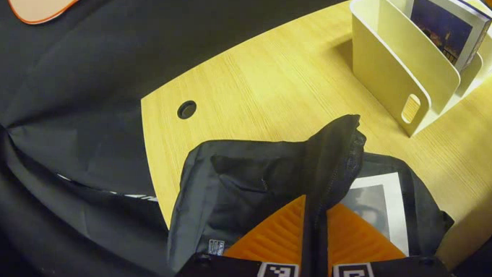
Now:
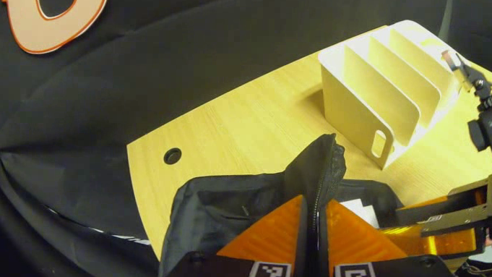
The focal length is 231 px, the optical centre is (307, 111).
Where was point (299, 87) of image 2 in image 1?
[326, 37]
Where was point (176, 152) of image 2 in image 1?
[191, 105]
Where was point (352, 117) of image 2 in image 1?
[384, 76]
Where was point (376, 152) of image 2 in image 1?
[407, 117]
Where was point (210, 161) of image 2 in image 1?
[226, 116]
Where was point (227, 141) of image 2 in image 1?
[246, 95]
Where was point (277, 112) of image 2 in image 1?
[300, 63]
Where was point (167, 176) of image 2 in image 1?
[180, 132]
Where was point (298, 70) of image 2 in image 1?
[325, 19]
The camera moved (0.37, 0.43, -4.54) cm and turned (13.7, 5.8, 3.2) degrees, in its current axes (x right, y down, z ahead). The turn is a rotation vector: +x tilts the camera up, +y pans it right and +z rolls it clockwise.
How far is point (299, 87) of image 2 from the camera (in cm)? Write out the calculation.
Same point in image 1: (326, 37)
Lens distortion: too large to triangulate
Estimated depth ≈ 66.3 cm
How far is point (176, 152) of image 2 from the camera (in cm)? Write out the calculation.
Same point in image 1: (191, 105)
Lens distortion: too large to triangulate
Estimated depth ≈ 52.0 cm
